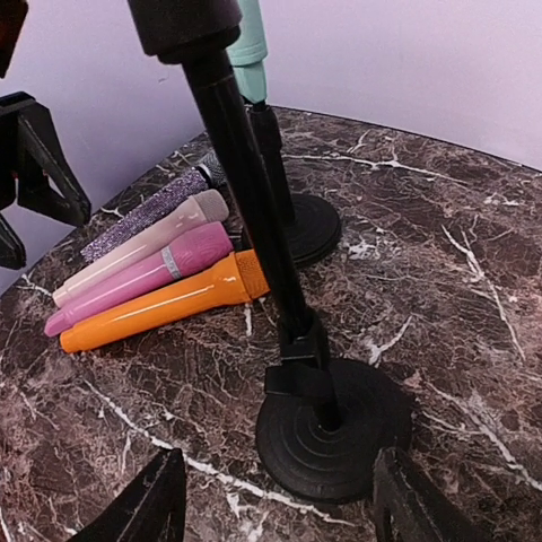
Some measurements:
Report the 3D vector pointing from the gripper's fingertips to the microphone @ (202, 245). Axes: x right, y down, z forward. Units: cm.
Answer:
(-7.6, -7.9, 28.9)
